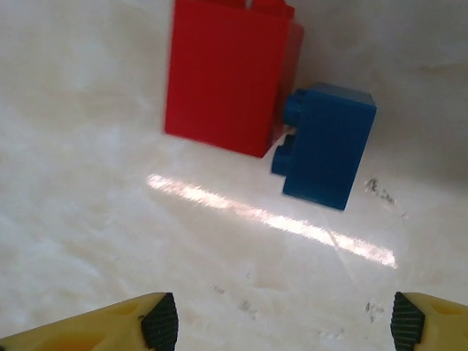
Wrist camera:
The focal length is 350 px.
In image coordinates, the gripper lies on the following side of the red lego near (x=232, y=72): right.
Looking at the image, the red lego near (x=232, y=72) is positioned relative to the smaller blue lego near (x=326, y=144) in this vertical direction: up.
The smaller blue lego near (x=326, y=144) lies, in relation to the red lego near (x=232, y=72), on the right side of it in the image.
